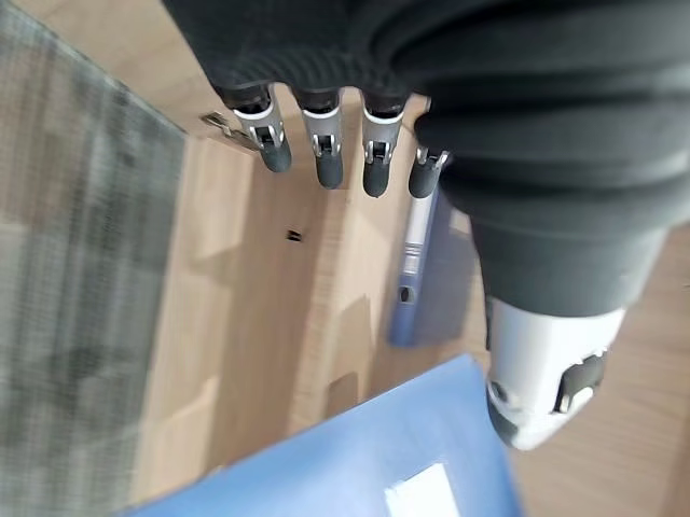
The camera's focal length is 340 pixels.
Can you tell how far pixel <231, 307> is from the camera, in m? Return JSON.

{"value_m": 0.732}

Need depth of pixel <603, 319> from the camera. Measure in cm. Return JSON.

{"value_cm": 6.3}

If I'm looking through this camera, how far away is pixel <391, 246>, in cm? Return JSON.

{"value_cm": 48.2}

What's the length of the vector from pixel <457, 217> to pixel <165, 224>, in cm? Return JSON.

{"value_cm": 55.1}

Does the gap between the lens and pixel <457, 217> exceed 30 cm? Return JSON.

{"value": true}

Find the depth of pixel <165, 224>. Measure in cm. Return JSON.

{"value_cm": 66.4}

